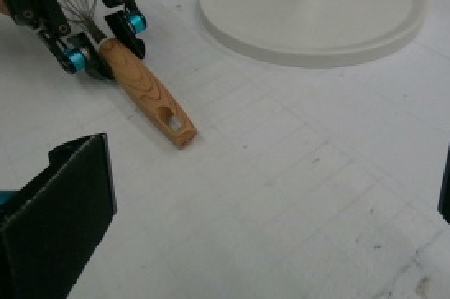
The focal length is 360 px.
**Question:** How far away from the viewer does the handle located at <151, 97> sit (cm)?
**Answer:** 24 cm.

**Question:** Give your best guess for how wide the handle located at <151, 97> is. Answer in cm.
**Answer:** 2 cm.

